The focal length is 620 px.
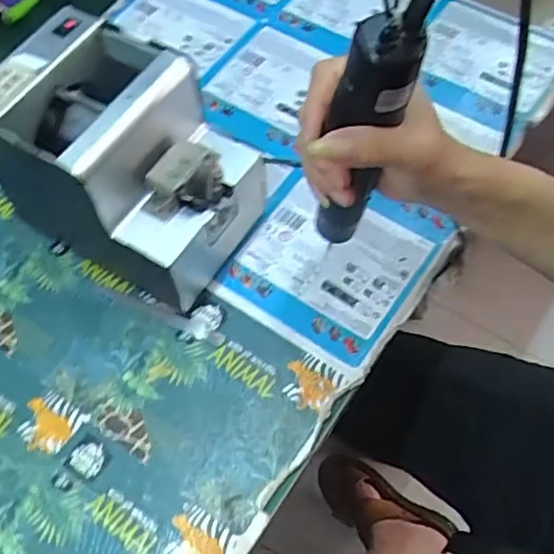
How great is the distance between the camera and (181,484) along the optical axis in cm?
43.7

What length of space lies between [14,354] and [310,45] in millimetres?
427

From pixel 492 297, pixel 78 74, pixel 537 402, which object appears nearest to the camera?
pixel 78 74

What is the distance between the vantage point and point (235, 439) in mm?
452

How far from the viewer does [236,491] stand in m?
0.432

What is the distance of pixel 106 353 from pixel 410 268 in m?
0.259

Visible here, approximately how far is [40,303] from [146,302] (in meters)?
0.090

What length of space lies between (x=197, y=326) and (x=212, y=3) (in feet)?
1.305

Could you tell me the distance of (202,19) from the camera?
0.683 metres

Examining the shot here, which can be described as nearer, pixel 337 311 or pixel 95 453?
pixel 95 453

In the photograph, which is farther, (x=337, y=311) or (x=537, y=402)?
(x=537, y=402)

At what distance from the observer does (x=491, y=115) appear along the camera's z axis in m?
0.601

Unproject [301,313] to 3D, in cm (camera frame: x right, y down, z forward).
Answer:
(1.9, 3.0, 50.2)

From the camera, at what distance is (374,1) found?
27.26 inches

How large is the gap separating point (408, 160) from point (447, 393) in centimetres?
35.3

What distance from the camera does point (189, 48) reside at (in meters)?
0.660

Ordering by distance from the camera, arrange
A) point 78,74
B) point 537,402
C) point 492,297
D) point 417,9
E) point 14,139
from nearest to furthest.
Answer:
point 417,9, point 14,139, point 78,74, point 537,402, point 492,297

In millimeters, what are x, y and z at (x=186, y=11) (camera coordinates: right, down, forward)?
(-101, -294, 686)

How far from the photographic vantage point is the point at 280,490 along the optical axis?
0.433 metres

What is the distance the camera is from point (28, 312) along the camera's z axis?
0.507 meters

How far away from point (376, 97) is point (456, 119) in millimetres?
300

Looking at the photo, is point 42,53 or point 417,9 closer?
point 417,9

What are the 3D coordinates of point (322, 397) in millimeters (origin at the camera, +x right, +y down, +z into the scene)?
(34, 91, 464)
